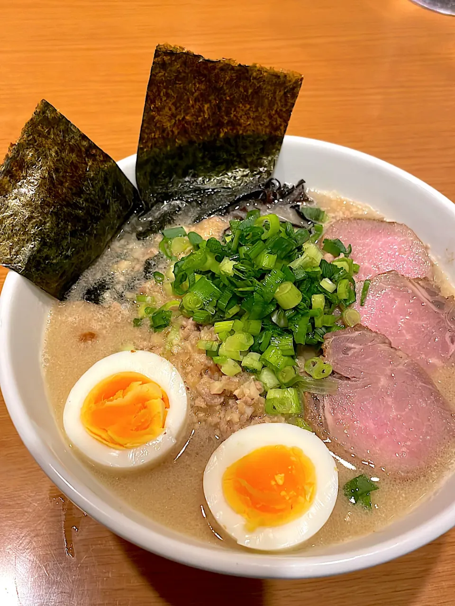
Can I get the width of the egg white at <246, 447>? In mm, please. 44 millimetres.
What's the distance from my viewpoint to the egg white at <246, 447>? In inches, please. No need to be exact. 9 inches.
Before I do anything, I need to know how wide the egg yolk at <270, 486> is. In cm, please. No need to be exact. 3 centimetres.
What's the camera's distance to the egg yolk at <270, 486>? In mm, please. 225 millimetres.
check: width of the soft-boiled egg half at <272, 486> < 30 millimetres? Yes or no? No.
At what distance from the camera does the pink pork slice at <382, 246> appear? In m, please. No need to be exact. 0.31 metres.
